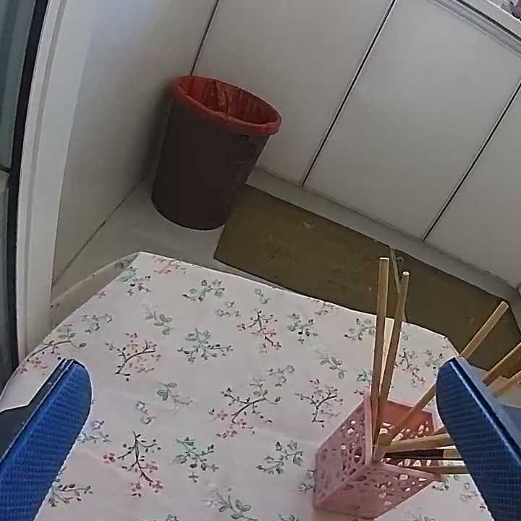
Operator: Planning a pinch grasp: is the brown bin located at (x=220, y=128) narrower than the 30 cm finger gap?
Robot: Yep
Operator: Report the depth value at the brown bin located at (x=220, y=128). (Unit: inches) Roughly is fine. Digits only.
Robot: 35
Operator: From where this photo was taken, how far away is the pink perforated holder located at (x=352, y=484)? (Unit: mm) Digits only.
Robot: 325
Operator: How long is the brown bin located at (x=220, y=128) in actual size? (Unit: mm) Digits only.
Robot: 368
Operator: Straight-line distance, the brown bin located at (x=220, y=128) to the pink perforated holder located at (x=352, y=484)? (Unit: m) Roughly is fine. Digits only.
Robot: 0.73
